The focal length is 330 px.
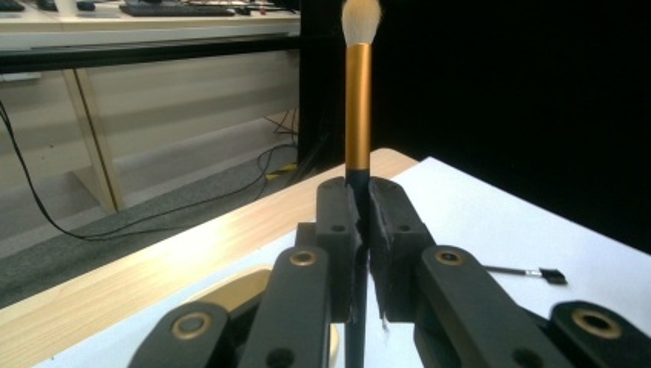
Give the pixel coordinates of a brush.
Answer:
[356, 108]

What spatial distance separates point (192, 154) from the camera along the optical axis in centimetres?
167.8

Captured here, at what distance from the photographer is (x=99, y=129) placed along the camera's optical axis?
117.6cm

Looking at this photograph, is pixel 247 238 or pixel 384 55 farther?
pixel 384 55

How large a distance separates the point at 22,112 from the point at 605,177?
1612 mm

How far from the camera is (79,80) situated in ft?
3.51

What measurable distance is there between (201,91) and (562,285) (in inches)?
55.42

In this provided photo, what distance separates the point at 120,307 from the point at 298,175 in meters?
1.30

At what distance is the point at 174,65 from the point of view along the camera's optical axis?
4.202ft

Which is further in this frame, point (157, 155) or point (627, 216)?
point (157, 155)

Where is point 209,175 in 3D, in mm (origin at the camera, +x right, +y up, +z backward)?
(-599, 44, -1707)

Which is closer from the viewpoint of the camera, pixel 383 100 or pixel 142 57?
pixel 142 57

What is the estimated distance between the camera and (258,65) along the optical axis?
1570mm

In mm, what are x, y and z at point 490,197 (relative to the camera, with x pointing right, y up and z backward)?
(268, -21, -541)

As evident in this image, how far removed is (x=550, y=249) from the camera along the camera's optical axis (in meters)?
0.45

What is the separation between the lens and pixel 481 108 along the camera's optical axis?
3.285 ft

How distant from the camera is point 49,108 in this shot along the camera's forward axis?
1.04 m

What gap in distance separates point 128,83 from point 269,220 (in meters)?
1.04
